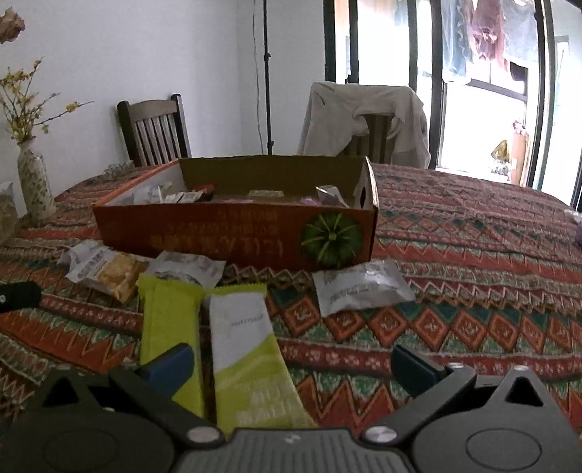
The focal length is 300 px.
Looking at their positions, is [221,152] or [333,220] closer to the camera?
[333,220]

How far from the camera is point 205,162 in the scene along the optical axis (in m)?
0.51

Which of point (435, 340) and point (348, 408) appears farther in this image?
point (435, 340)

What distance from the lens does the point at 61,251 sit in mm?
363

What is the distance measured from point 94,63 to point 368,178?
959 millimetres

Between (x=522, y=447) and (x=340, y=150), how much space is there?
127.6 centimetres

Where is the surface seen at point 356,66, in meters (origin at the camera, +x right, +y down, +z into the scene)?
(0.434, -1.166, 1.783)

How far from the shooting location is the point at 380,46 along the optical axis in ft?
5.73

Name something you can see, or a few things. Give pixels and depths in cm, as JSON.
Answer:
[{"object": "sachet", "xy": [362, 288], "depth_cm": 24.4}, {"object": "bench", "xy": [475, 266], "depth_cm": 30.0}, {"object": "orange cardboard box", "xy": [236, 234], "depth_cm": 29.5}, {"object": "white-and-green bar", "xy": [248, 347], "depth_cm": 18.3}]

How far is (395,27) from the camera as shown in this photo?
1669 millimetres

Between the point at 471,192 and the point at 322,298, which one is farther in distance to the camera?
the point at 471,192

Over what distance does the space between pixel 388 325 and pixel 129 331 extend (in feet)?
0.72

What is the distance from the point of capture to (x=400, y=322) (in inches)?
9.02

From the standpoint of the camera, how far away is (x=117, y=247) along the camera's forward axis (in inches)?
13.29

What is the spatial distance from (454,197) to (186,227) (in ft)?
1.54

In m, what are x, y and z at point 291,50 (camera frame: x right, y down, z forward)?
(0.001, -1.238, 1.732)

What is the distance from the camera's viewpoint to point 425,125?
1.08 meters

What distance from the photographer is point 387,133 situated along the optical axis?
1166 millimetres
